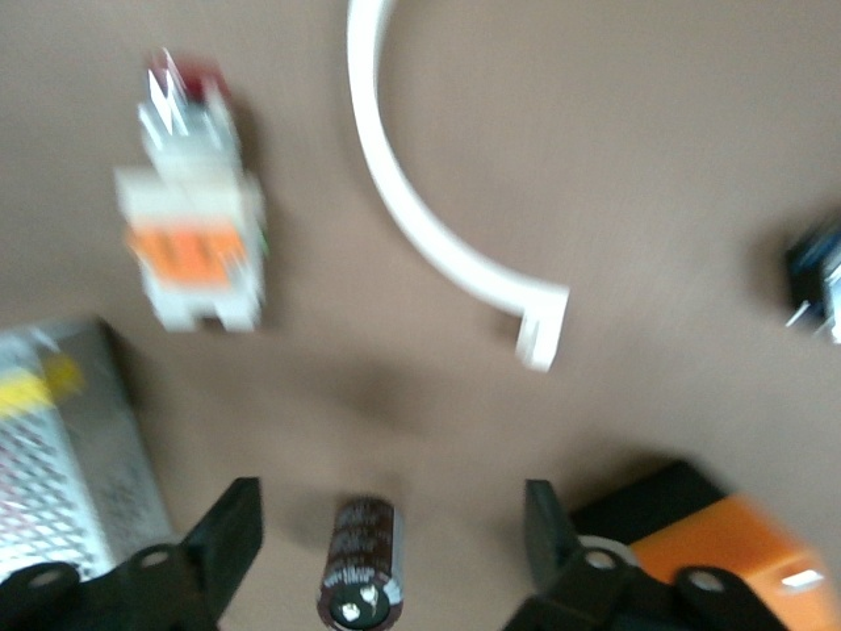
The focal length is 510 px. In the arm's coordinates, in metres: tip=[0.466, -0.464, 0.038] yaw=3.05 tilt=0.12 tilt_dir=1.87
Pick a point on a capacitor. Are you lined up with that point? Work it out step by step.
Capacitor: pixel (362, 567)
Where the gripper would land: (394, 451)
Gap right in the picture ≈ -0.011 m
Gap up in the picture ≈ -0.022 m
Picture right, in the arm's axes = (cos(yaw), sin(yaw)) = (cos(3.05), sin(3.05)) = (-0.996, 0.091)
Picture up, in the arm's axes = (-sin(yaw), cos(yaw)) = (-0.091, -0.996)
Move = gap right × picture right + gap up × picture up = -0.011 × (-0.996, 0.091) + (-0.022) × (-0.091, -0.996) = (0.013, 0.021) m
Goal = tip + move = (0.466, -0.464) + (0.013, 0.021) = (0.479, -0.443) m
Distance to move = √(0.013² + 0.021²) = 0.025 m
Lined up (within 0.02 m)? 0.025 ≥ 0.02, so no
